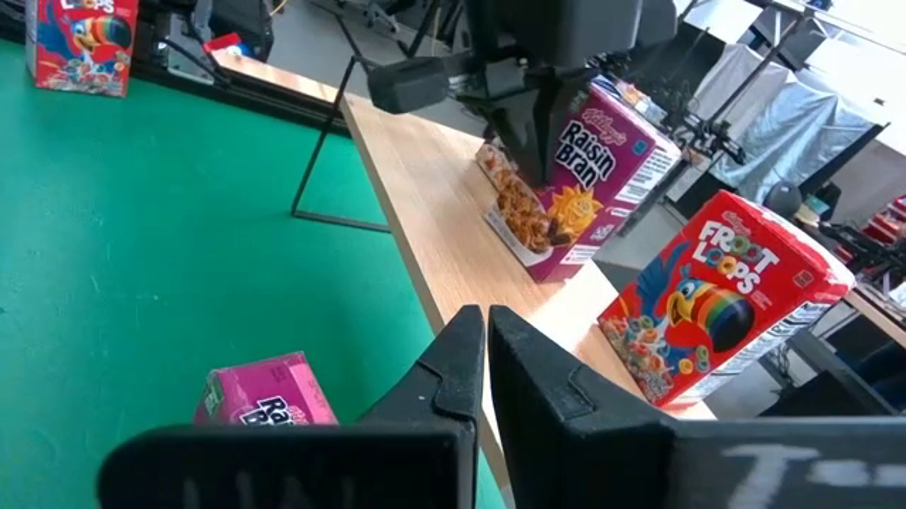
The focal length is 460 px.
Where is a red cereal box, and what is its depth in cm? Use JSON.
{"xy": [743, 280], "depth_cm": 24.8}
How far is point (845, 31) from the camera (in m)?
3.71
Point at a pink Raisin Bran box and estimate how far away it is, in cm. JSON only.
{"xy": [262, 393], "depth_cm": 18.8}
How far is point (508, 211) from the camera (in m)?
0.35
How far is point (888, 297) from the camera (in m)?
2.28
